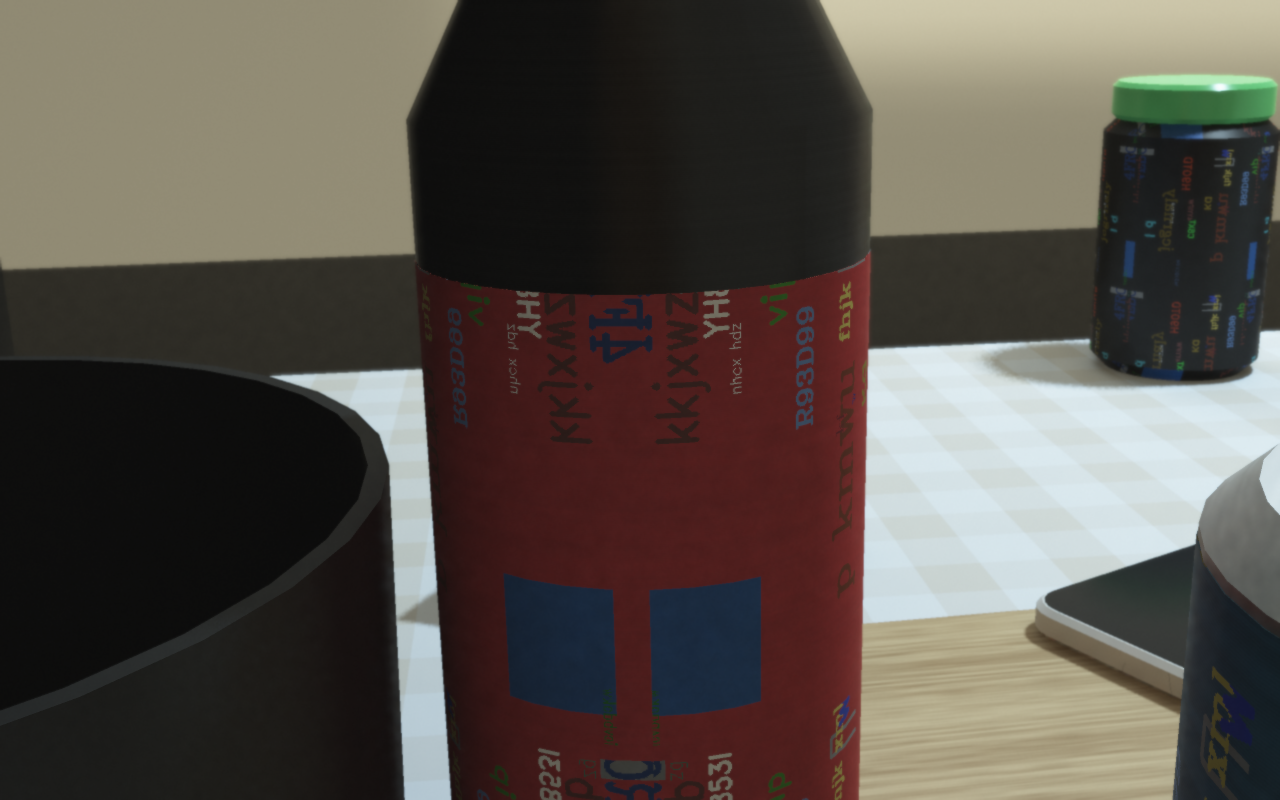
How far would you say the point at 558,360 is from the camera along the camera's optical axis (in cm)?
18.7

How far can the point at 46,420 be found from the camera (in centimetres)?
27.3

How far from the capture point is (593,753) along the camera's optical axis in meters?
0.20

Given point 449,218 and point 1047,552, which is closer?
point 449,218

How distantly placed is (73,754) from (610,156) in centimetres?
9.1

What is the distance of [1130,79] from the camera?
590mm

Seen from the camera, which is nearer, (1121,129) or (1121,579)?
(1121,579)

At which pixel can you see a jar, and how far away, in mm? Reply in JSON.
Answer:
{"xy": [1184, 225], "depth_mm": 564}

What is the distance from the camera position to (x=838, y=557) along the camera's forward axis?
0.682 ft

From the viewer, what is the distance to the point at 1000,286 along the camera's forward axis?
3984 millimetres

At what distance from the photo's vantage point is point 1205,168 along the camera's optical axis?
1.826 feet

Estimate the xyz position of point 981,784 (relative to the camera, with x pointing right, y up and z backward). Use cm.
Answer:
(7.0, -7.9, -29.5)

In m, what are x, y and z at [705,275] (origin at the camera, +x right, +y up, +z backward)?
(0.008, 0.016, -0.183)

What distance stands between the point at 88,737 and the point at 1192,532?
1.183ft

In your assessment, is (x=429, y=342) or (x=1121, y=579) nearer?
(x=429, y=342)

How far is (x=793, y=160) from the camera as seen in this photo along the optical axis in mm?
185

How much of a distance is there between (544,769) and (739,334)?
2.74 inches

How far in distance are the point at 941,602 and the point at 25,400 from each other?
0.763 ft
